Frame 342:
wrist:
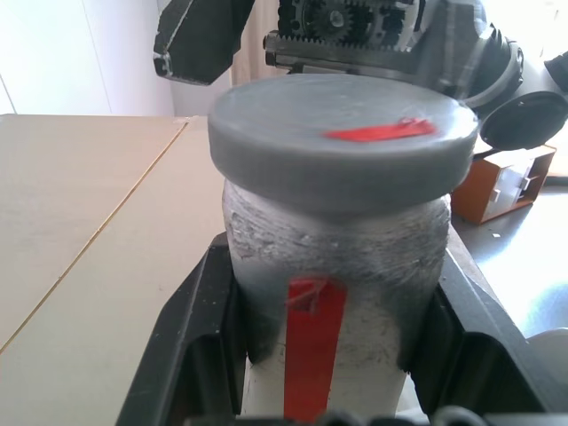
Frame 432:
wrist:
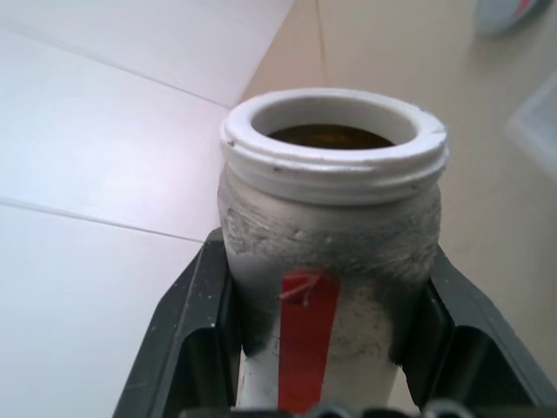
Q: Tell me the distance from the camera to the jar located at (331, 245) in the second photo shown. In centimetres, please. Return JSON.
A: {"result_cm": 5.6}
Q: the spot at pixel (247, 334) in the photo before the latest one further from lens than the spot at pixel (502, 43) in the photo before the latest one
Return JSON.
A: {"result": false}
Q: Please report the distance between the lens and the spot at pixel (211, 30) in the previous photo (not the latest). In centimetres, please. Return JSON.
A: {"result_cm": 9.5}
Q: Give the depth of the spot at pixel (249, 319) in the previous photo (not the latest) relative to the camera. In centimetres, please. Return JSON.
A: {"result_cm": 7.1}
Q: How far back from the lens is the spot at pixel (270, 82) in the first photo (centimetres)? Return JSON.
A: {"result_cm": 7.4}
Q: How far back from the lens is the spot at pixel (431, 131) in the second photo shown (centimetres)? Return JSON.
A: {"result_cm": 6.1}
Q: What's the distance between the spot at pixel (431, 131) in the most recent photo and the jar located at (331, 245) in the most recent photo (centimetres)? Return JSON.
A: {"result_cm": 2.8}
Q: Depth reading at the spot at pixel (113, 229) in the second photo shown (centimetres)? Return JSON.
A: {"result_cm": 65.3}
